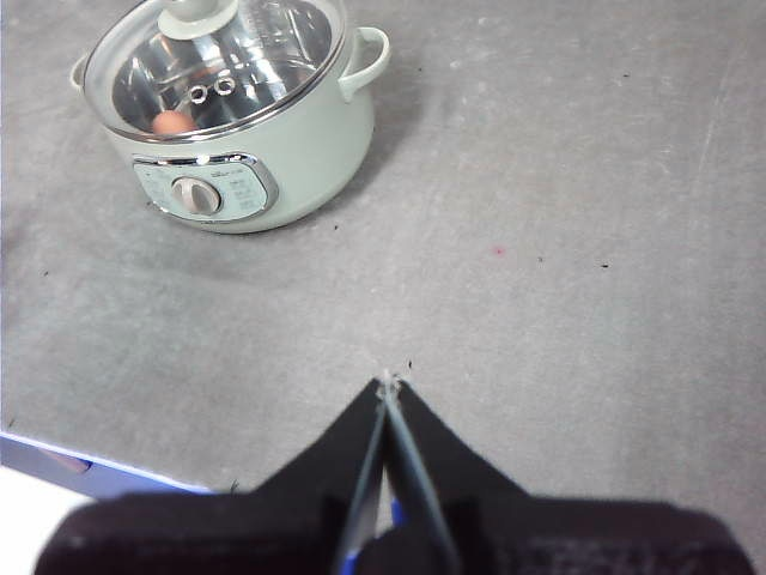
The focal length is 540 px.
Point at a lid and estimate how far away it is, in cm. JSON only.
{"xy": [184, 68], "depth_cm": 53.0}
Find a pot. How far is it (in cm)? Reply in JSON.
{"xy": [232, 104], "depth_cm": 56.3}
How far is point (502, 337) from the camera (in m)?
0.437
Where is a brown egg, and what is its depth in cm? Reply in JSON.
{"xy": [169, 122], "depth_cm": 50.9}
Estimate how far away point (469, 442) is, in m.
0.397
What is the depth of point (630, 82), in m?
0.563
